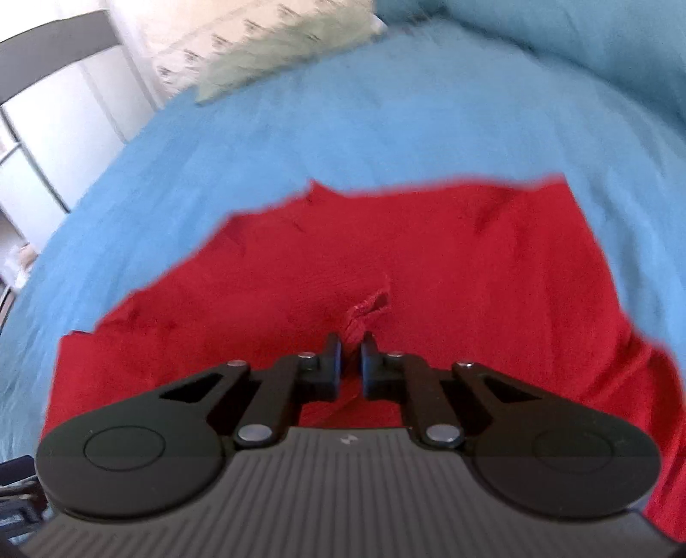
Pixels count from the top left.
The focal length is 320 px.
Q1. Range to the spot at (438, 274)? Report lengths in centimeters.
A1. Depth: 17.5cm.

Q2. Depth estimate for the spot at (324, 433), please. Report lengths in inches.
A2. The spot at (324, 433) sits about 2.4in away.

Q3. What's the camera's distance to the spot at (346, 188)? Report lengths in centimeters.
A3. Around 24.6cm.

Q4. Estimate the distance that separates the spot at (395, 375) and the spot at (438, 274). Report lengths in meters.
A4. Around 0.093m, point to point.

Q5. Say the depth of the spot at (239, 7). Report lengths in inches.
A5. Somewhere near 33.9in.

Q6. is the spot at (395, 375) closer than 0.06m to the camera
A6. No.

